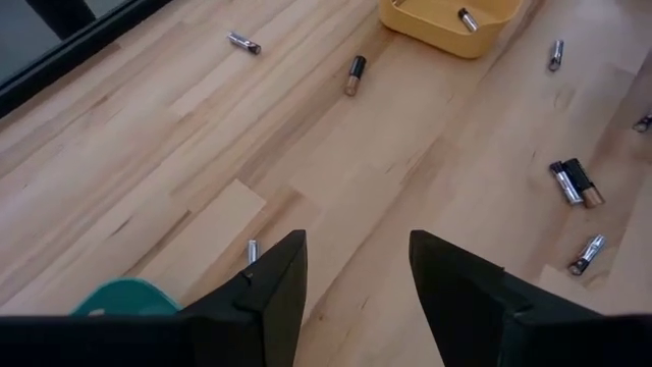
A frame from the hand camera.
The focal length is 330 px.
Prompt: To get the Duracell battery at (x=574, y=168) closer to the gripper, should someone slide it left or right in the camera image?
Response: left

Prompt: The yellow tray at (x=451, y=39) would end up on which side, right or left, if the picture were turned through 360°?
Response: right

